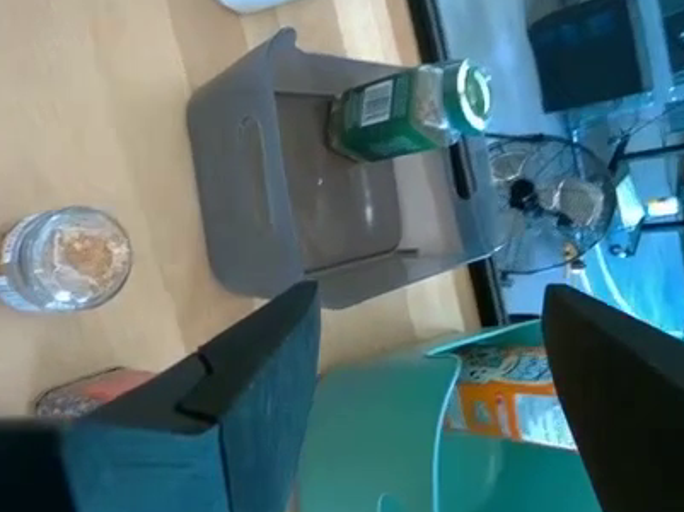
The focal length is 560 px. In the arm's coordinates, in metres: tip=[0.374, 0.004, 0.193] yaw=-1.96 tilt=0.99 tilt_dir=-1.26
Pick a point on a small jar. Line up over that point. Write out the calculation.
Small jar: at (57, 261)
Where the gripper would land: (51, 319)
Gap right in the image ~ -0.019 m
Gap up in the image ~ 0.019 m
Image right, in the arm's axes = (cos(yaw), sin(yaw)) = (cos(-1.96), sin(-1.96)) = (-0.379, -0.925)
Image up, in the arm's axes = (-sin(yaw), cos(yaw)) = (0.925, -0.379)
Move = gap right * image right + gap up * image up = -0.019 * (-0.379, -0.925) + 0.019 * (0.925, -0.379) = (0.025, 0.010) m
Target = tip + move = (0.374, 0.004) + (0.025, 0.010) = (0.399, 0.014) m
Length of the move = sqrt(0.025**2 + 0.010**2) = 0.027 m
Already lined up (within 0.02 m)? 0.027 >= 0.02, so no
